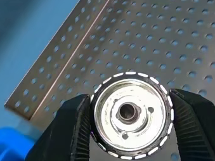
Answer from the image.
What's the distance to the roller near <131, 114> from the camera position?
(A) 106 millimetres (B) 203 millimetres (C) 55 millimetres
A
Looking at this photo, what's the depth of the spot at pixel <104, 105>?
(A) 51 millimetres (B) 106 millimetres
B
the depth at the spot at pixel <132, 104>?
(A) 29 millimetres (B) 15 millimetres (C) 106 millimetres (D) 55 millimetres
C
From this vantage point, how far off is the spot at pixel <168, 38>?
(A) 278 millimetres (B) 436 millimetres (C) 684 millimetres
A
